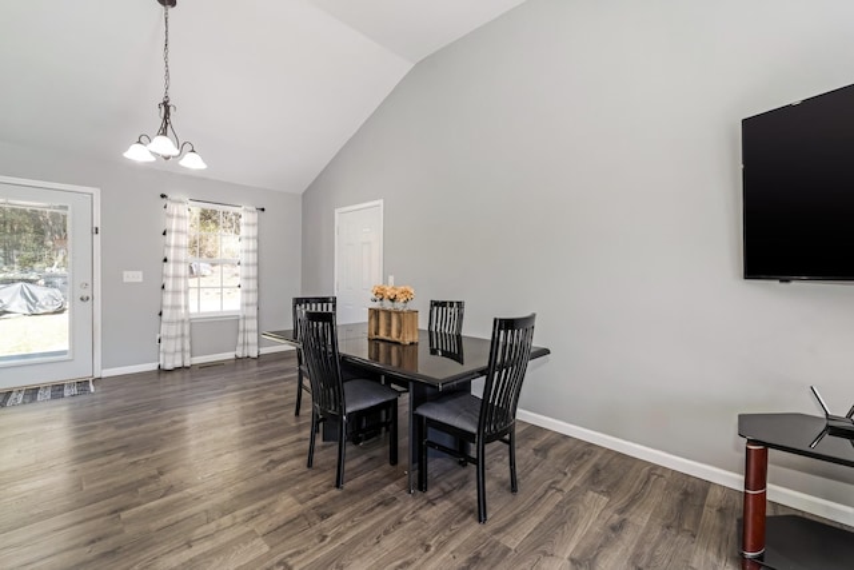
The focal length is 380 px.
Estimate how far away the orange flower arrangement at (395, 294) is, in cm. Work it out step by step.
Opposite edges: (371, 294), (414, 297)
Real size ~ 31.3 cm
Size in the image = sqrt((414 - 371)**2 + (297 - 294)**2) = 43 px
Distance from the camera = focal length * real size / size in the image = 380 * 31.3 / 43 = 276.6 cm
